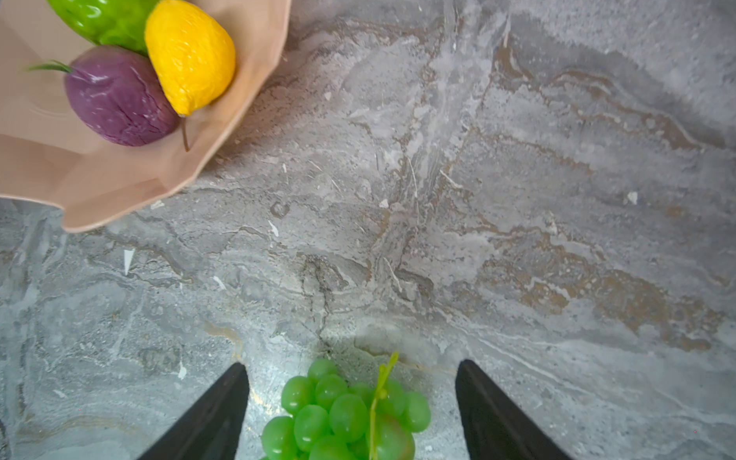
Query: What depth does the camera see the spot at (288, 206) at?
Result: 18.4 centimetres
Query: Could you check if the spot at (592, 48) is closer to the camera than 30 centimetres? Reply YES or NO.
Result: YES
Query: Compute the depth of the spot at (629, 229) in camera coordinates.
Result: 16.1 centimetres
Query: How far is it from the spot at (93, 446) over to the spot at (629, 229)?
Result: 38.7 centimetres
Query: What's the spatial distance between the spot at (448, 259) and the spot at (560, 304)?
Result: 6.6 centimetres
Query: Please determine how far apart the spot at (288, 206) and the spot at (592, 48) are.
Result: 21.7 centimetres
